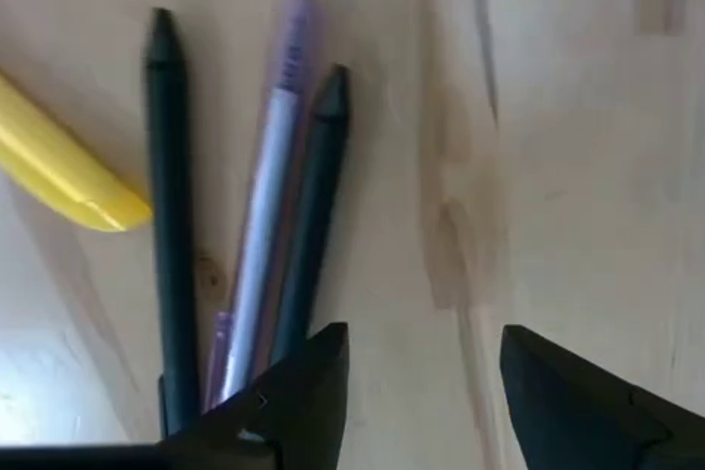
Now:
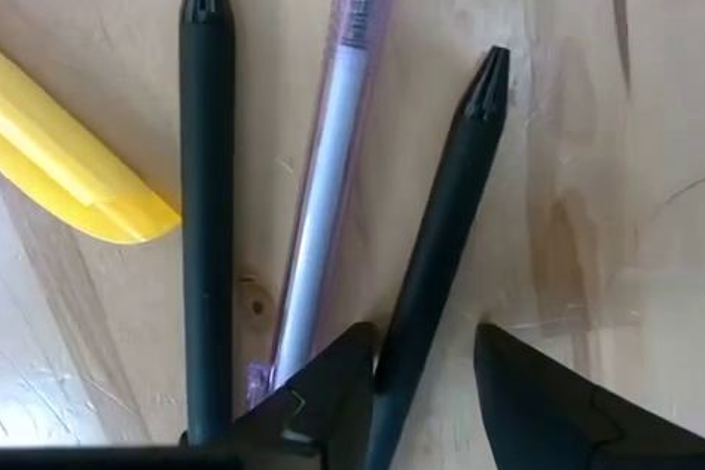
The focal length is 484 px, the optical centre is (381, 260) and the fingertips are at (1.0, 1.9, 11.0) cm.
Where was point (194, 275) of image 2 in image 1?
[162, 258]
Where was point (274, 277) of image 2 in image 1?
[226, 260]
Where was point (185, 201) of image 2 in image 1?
[154, 201]
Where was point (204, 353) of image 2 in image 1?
[173, 316]
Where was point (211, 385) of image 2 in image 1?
[179, 340]
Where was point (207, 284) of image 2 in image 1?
[174, 266]
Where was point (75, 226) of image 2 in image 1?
[71, 219]
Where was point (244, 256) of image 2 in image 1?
[201, 242]
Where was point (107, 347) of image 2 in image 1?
[98, 311]
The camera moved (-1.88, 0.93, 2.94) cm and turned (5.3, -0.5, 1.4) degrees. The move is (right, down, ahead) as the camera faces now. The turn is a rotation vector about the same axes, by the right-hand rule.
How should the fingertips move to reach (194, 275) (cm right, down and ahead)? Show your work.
Match in image 1: (162, 258)
Lens distortion: small
Corrected for the turn = (162, 258) rotated by (-5.3, 0.5, -1.4) degrees = (167, 308)
Shift in y = 308 - 275 = 33 px
Pixels from centre = 308 - 260 = 48 px
Depth = (focal length * move down - pixels from centre * move ahead) / shift = (484 * 0.93 - 48 * 2.94) / 33 = (450.12 - 141.12) / 33 = 309 / 33 = 9.4 cm
Right of the camera = (x - centre x) * depth / focal length = (194 - 381) * 9.4 / 484 = -3.6 cm
Down from the camera = (y - centre y) * depth / focal length = (275 - 260) * 9.4 / 484 = 0.3 cm
Offset = (right, down, depth) - fingertips = (-3.6, 0.3, 9.4) - (1.0, 1.9, 11.0) = (-4.6, -1.6, -1.6) cm
Between the fingers? no
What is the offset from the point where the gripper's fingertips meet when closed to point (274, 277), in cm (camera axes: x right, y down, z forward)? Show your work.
Match in image 1: (226, 260)
Lens distortion: small
Corrected for the turn = (226, 260) rotated by (-5.3, 0.5, -1.4) degrees = (231, 309)
Shift in x = 231 - 274 = -43 px
Pixels from centre = 231 - 381 = -150 px
Depth = (focal length * move right - pixels from centre * move ahead) / shift = (484 * (-1.88) - (-150) * 2.94) / (-43) = (-909.92 - (-441)) / (-43) = -468.92 / (-43) = 10.9 cm
Right of the camera = (x - centre x) * depth / focal length = (274 - 381) * 10.9 / 484 = -2.4 cm
Down from the camera = (y - centre y) * depth / focal length = (277 - 260) * 10.9 / 484 = 0.4 cm
Offset = (right, down, depth) - fingertips = (-2.4, 0.4, 10.9) - (1.0, 1.9, 11.0) = (-3.4, -1.5, -0.1) cm
Between the fingers? maybe
